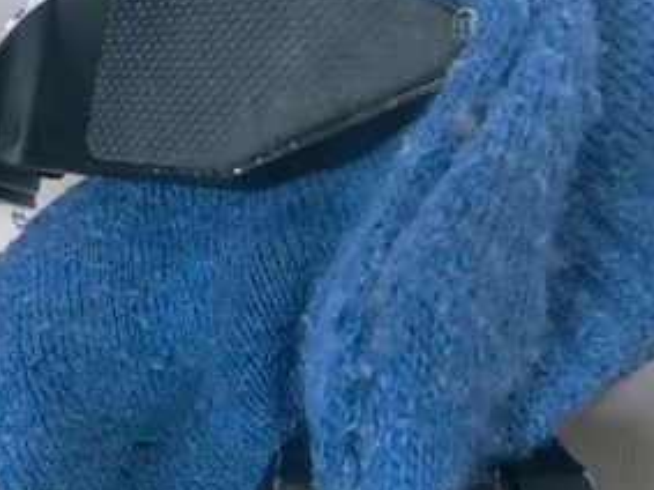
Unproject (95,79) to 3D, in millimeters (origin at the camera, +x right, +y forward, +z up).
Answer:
(-28, 111, 20)

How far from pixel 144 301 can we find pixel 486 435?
4.5 centimetres

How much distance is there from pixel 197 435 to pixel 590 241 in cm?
4.5

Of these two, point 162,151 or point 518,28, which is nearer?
point 518,28

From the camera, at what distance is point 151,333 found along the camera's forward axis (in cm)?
10.1

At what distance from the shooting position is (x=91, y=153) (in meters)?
0.110

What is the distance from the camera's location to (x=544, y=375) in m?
0.077

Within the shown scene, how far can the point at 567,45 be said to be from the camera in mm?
81

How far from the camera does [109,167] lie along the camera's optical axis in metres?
0.109

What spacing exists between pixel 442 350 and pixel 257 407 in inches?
1.24

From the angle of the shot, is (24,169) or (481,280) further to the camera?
(24,169)

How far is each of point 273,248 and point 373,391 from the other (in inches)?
1.30

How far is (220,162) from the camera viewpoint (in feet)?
0.329

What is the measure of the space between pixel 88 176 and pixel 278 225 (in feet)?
0.086

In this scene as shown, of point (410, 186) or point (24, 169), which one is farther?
point (24, 169)

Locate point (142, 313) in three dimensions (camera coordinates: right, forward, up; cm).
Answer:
(-2.1, 10.1, -0.8)

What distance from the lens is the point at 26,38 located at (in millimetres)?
116

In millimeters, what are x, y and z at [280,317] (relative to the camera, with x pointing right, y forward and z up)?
(-5, 96, -8)

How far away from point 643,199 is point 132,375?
0.055 meters

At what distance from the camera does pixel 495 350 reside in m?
0.073

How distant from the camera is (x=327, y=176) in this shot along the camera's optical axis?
96 millimetres
